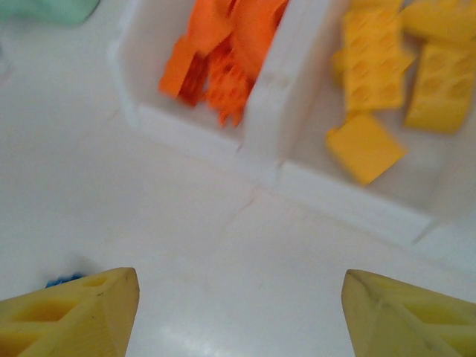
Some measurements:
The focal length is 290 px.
To come at the yellow brick at column 372, row 30 from its side facing away from the gripper, should you approach it from its left or right, in the camera's view?
A: left
B: right
Answer: B
Gripper's leading side when heading for the yellow lego at column 440, row 104, camera view: left or right?
A: right
B: left
Answer: A
